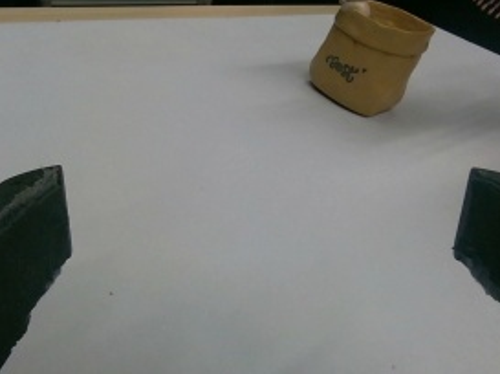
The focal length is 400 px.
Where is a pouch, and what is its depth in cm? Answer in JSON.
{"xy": [370, 55], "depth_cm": 31.2}
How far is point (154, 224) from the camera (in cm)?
19.6
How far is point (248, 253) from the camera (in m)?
0.19
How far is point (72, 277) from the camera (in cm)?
16.3
